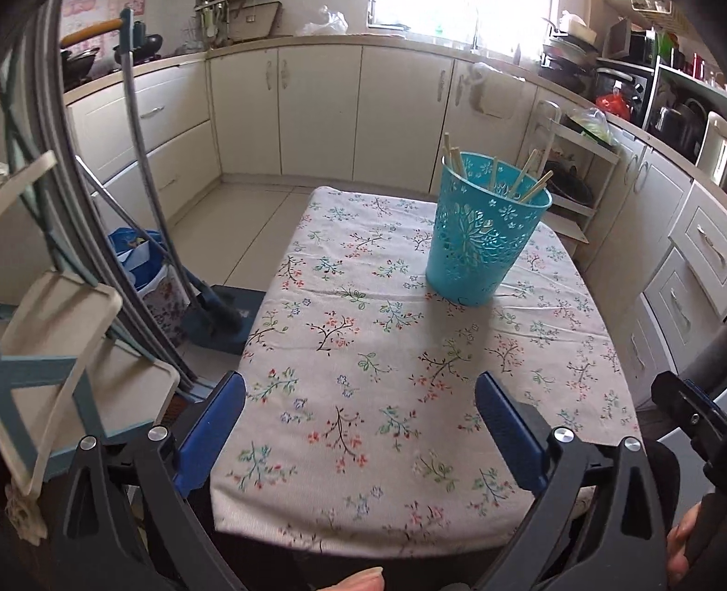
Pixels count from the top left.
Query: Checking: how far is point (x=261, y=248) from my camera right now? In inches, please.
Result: 42.0
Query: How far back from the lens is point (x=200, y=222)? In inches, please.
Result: 45.6
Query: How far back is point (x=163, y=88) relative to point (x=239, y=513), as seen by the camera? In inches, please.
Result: 21.3
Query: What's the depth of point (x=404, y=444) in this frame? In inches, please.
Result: 9.0
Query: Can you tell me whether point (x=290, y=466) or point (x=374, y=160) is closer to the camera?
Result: point (x=290, y=466)
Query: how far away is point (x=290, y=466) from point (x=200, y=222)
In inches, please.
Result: 50.4
